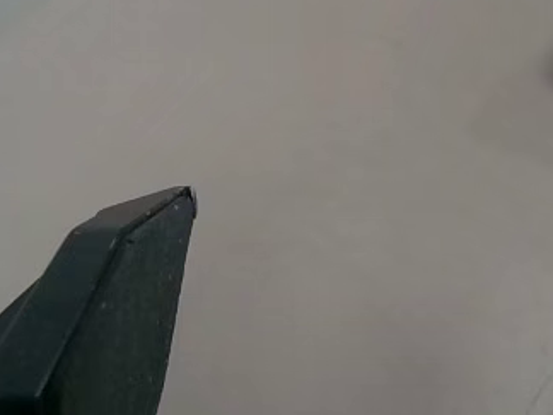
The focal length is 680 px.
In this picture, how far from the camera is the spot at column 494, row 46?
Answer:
25.5 cm
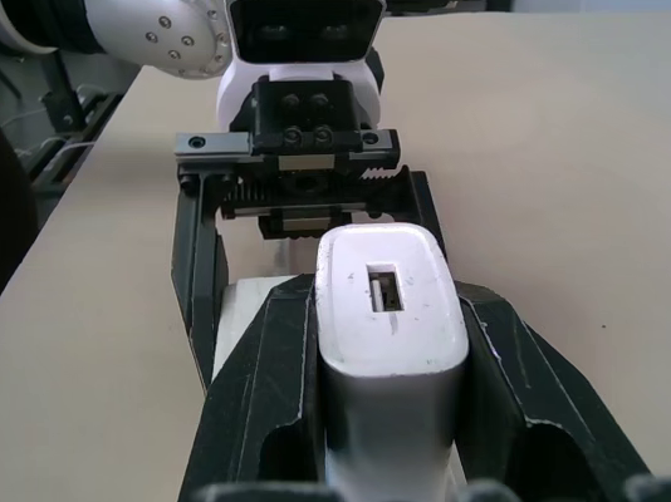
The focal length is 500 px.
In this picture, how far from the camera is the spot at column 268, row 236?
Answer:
19.3 cm
